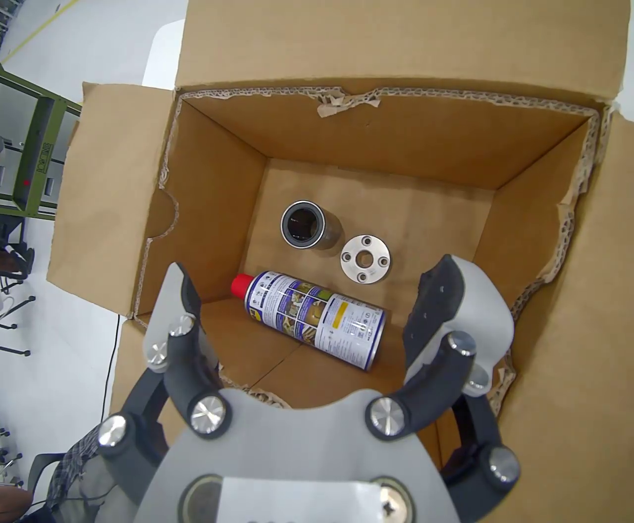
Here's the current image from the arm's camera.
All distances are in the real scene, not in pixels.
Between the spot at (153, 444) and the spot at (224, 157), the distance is 27.7 cm.
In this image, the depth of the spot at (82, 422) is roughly 161.8 cm.
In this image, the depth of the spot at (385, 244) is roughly 27.5 cm.
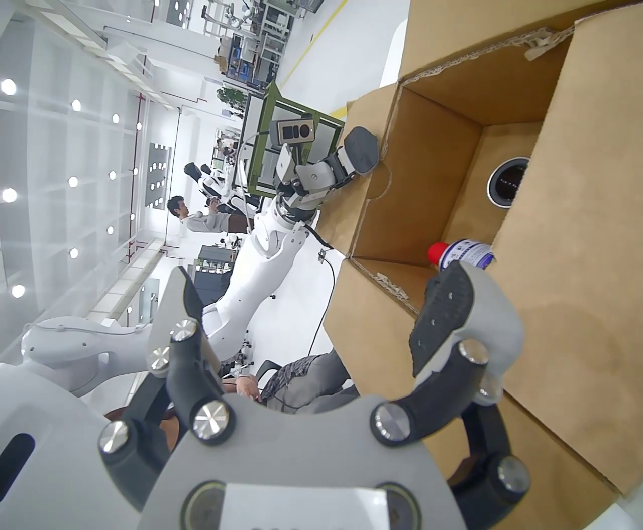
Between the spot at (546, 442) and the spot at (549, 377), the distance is 3.7 cm.
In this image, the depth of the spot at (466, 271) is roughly 7.9 cm.
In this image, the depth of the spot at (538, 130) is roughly 25.3 cm.
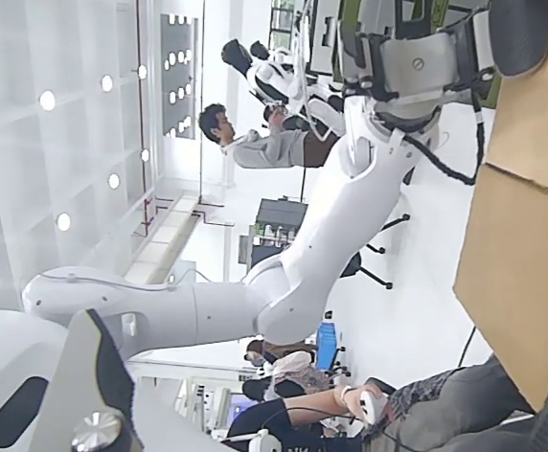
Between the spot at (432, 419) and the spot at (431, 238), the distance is 194.2 cm.
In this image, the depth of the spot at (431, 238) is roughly 276.8 cm.
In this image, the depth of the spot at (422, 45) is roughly 35.1 cm.
